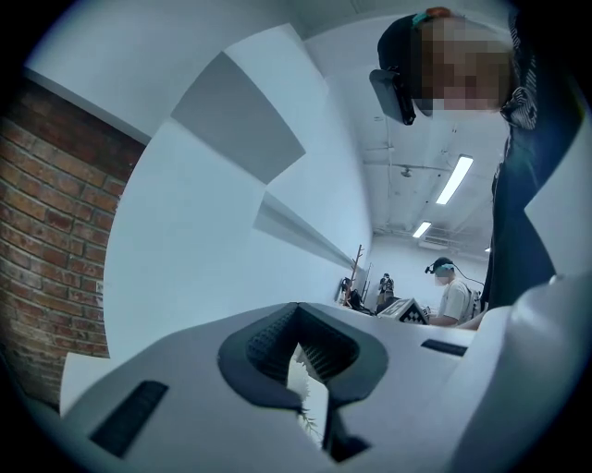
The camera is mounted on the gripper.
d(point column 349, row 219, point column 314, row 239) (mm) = 703
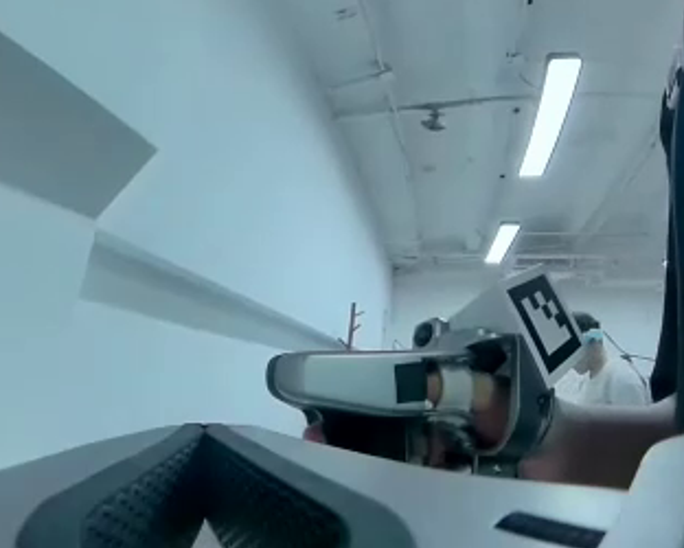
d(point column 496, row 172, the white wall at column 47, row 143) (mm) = 3781
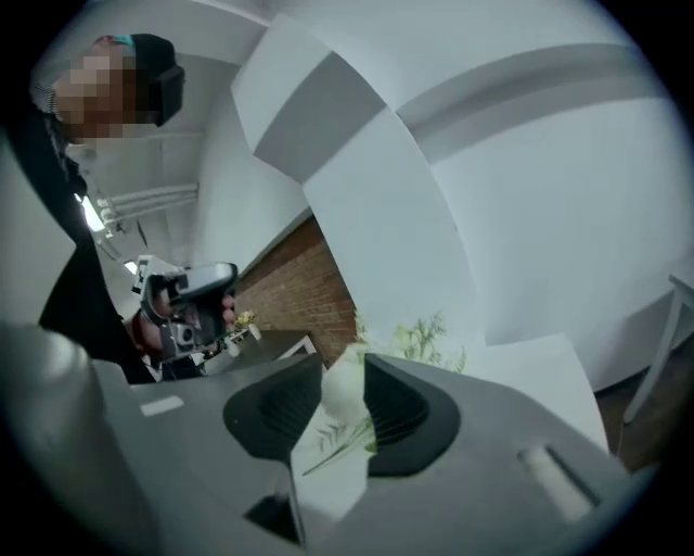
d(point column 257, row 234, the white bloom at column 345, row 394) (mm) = 978
